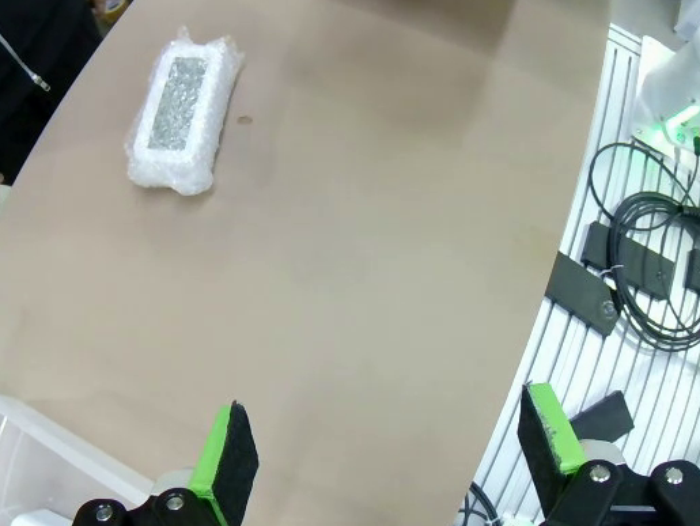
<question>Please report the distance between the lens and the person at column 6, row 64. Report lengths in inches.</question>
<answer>19.2 inches</answer>
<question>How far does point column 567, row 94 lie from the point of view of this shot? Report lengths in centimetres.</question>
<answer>52.2 centimetres</answer>
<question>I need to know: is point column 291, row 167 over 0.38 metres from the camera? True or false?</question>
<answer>True</answer>
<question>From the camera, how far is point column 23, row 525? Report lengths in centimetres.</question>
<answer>36.0 centimetres</answer>
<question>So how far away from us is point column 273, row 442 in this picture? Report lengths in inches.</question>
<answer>17.1 inches</answer>
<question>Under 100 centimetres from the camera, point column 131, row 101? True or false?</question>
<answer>True</answer>
